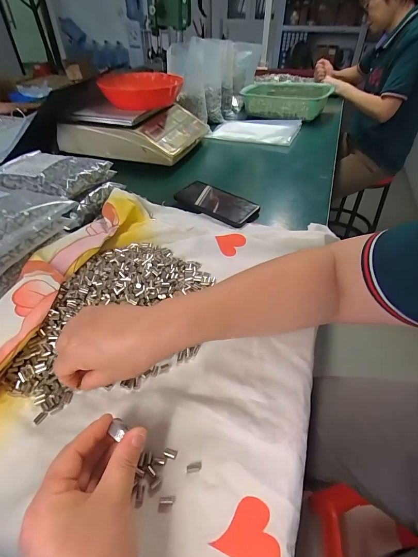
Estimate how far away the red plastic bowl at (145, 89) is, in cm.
77.0
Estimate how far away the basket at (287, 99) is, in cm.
106.8
